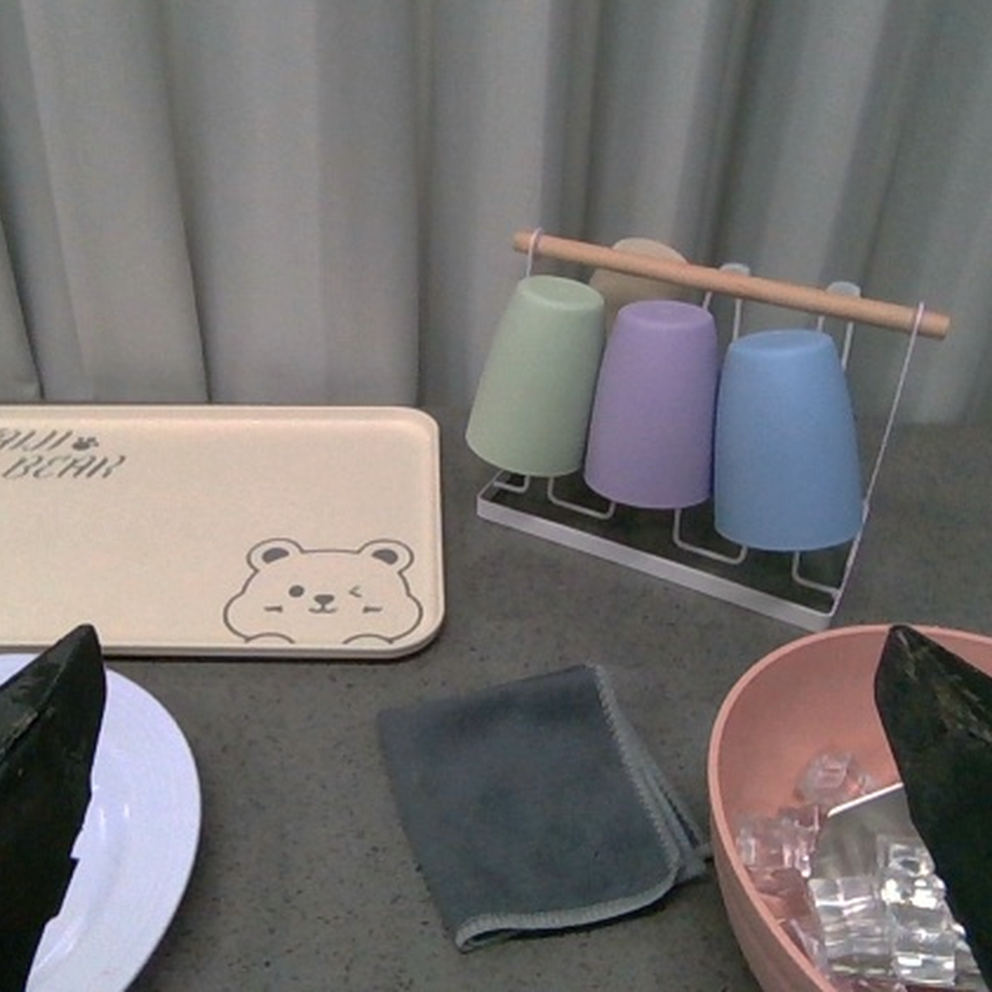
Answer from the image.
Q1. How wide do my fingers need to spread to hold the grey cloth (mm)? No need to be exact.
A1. That'd be about 120 mm.

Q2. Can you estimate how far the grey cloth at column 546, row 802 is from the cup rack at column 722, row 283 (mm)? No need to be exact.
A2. Straight line: 311 mm.

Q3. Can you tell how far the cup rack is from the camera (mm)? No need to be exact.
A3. Estimated at 549 mm.

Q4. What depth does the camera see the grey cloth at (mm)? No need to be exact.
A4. About 427 mm.

